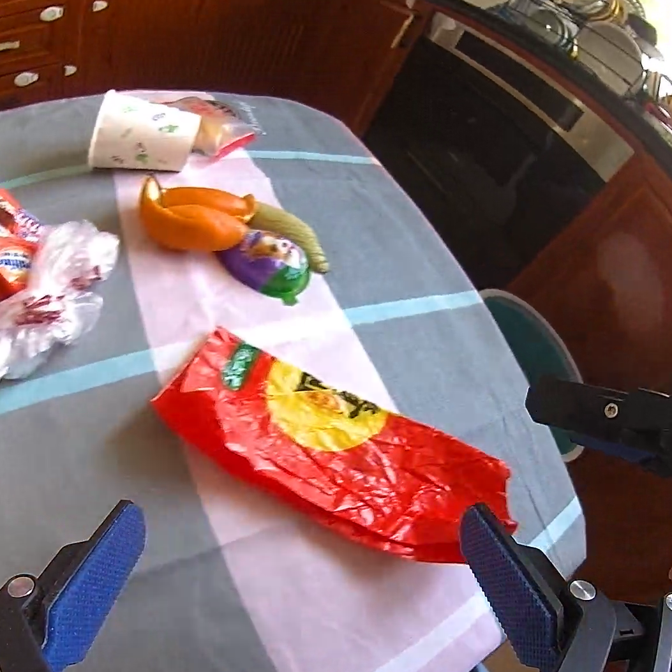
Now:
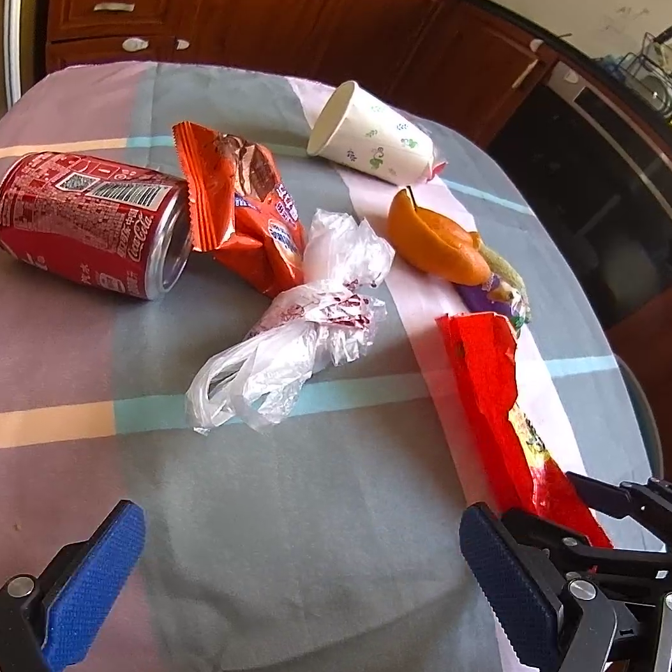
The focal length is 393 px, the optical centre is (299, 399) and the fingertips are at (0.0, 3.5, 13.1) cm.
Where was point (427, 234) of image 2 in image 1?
[162, 214]
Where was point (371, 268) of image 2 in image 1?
[88, 264]
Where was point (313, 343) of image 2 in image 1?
[10, 345]
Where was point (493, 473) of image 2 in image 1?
[199, 441]
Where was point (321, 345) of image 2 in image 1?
[18, 345]
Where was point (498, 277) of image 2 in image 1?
[263, 233]
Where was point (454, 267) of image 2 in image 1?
[197, 237]
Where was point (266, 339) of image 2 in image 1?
out of view
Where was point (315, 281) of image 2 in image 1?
[17, 293]
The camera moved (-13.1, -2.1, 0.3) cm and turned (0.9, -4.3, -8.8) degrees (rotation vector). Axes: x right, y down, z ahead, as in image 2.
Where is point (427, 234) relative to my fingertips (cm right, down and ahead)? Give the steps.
Match in image 1: (162, 214)
Lens distortion: too large to triangulate
Estimated depth: about 21.9 cm
Right of the camera: about 7.9 cm
Down from the camera: about -10.2 cm
From the fingertips = (right, down, depth) - fingertips = (7.9, -10.2, 21.9) - (0.0, 3.5, 13.1) = (7.9, -13.7, 8.8) cm
Would the fingertips close on that exact spot? no
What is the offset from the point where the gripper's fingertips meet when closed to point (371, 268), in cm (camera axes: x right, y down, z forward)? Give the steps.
Match in image 1: (88, 264)
Lens distortion: too large to triangulate
Estimated depth: about 19.5 cm
Right of the camera: about 3.7 cm
Down from the camera: about -6.8 cm
From the fingertips = (right, down, depth) - fingertips = (3.7, -6.8, 19.5) - (0.0, 3.5, 13.1) = (3.7, -10.3, 6.4) cm
Would the fingertips close on that exact spot? no
